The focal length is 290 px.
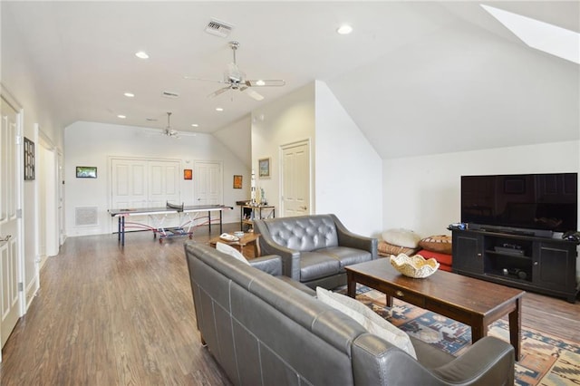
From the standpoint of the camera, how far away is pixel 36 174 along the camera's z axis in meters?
3.63

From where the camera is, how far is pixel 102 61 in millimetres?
3926

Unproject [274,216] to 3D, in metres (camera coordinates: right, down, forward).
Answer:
(-0.33, 0.48, 5.94)

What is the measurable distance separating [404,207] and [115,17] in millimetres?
5065

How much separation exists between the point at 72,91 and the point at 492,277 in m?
7.23

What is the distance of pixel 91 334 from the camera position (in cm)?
251

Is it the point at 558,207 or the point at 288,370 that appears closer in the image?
the point at 288,370

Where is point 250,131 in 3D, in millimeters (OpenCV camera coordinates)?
(-1076, -1669, 7867)

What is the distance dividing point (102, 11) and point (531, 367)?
15.3ft

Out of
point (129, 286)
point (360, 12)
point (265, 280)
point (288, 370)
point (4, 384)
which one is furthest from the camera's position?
point (129, 286)

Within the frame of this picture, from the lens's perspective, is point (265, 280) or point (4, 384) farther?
point (4, 384)

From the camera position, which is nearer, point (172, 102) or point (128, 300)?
point (128, 300)

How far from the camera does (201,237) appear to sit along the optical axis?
7.28 metres

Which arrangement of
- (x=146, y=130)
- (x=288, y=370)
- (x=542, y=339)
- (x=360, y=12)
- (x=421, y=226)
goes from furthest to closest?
1. (x=146, y=130)
2. (x=421, y=226)
3. (x=360, y=12)
4. (x=542, y=339)
5. (x=288, y=370)

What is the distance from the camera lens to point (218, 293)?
5.41 feet

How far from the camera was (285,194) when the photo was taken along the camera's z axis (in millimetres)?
5645

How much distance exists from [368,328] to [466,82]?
367 centimetres

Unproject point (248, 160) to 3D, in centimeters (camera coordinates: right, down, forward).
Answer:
(-139, -108, 970)

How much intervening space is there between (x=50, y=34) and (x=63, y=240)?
5.31m

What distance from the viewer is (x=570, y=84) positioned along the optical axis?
3.02 m

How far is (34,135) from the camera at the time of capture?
3494 millimetres

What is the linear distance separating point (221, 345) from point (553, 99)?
13.7ft

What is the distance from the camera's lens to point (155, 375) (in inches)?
77.2
